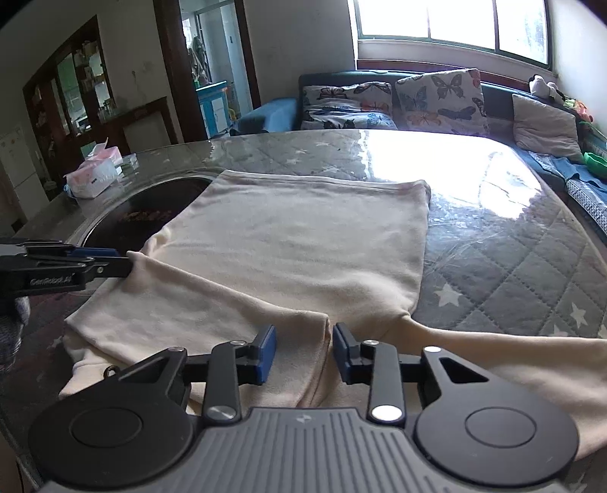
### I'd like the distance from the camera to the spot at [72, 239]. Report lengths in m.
0.363 m

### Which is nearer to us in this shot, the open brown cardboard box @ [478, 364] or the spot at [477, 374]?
This image doesn't seem to have an open brown cardboard box in it.

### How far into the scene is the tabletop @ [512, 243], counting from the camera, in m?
0.224 m

